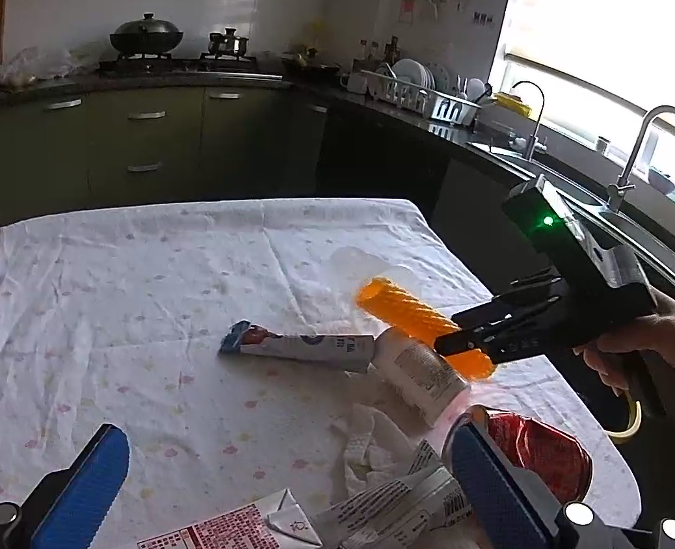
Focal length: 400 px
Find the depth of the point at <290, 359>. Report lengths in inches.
~12.8 in
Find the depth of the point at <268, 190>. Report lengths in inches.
~69.8 in
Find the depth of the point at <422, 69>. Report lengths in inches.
~58.6 in
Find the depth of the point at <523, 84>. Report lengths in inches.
~53.0 in
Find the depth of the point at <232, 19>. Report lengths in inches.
~66.2 in
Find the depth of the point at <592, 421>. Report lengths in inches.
~13.7 in
